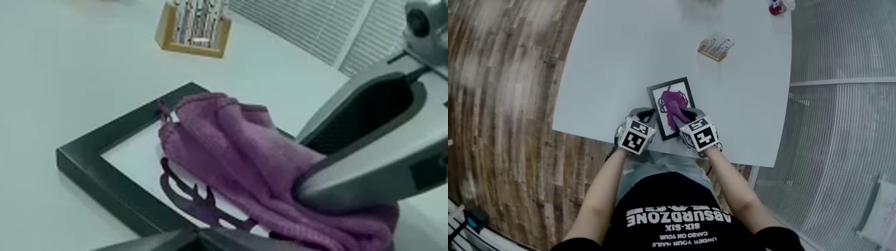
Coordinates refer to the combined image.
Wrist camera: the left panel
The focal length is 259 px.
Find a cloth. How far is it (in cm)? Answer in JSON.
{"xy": [249, 162], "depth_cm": 13.6}
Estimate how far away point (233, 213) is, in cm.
13.9
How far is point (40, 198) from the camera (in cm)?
11.5
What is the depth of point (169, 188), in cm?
14.2
